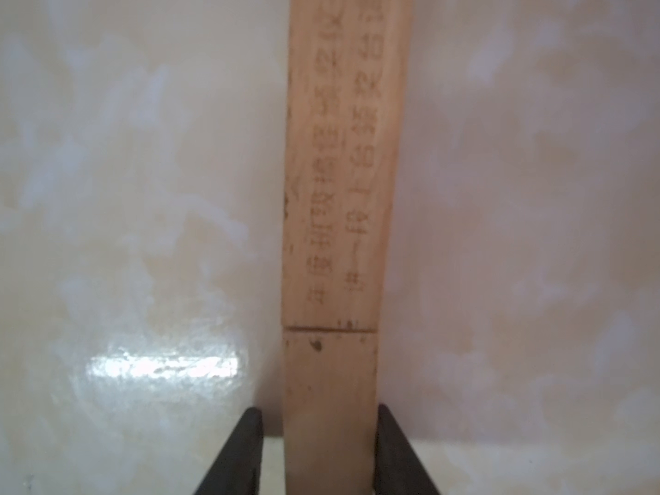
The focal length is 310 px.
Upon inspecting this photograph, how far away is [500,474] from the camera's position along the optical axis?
0.10 m

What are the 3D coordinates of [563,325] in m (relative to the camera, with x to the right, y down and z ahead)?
(0.067, 0.021, 0.094)

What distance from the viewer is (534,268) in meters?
0.09

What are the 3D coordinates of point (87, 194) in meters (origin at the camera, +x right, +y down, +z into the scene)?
(-0.066, -0.013, 0.080)

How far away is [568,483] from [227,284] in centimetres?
12.5

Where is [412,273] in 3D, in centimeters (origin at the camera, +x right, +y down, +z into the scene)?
(2.3, 0.7, 8.9)

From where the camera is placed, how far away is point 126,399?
0.09 metres

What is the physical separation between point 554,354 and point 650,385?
32 mm

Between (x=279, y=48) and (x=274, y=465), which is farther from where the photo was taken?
(x=274, y=465)

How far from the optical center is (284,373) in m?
0.08

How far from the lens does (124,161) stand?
0.08 metres

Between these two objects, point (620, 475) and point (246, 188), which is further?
point (620, 475)

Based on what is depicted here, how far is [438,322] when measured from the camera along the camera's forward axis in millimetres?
93

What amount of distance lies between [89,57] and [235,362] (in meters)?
0.09

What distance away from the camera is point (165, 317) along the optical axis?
3.49 inches

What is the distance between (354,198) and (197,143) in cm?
4.4

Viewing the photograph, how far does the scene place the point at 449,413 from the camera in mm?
99

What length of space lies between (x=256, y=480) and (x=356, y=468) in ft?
0.09

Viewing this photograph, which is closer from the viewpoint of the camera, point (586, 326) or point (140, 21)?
point (140, 21)

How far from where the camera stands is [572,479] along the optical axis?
107 mm

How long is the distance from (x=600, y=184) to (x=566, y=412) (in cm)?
6.4
